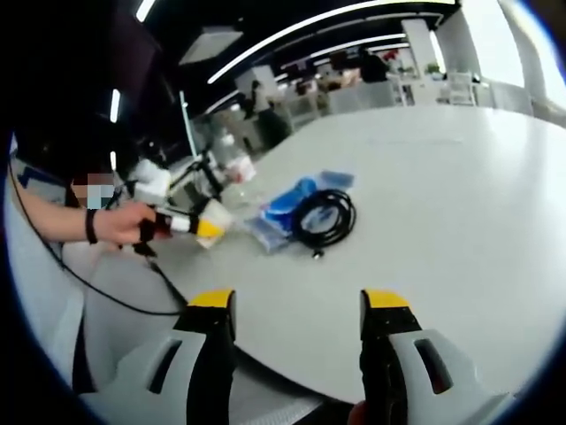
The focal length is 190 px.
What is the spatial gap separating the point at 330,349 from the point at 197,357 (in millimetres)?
150

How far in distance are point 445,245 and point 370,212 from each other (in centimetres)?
13.4

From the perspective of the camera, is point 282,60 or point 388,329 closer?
point 388,329

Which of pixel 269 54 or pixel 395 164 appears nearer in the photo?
pixel 395 164

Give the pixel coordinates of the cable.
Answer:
[324, 215]

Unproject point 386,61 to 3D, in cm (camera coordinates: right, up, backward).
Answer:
(139.7, 213.7, -183.9)

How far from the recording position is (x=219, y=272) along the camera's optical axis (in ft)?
0.98

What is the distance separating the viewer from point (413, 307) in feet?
0.47

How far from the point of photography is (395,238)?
223 millimetres

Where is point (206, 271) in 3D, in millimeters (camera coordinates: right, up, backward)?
(-159, -119, -313)

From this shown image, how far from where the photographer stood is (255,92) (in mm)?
3176

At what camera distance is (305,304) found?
20.0 centimetres

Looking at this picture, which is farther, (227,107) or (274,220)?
(227,107)

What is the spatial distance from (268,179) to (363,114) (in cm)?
67.5

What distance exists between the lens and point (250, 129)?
3901mm

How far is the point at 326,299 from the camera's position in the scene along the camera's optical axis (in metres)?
0.20

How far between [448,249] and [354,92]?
115.0 centimetres

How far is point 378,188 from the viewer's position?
32.4 cm
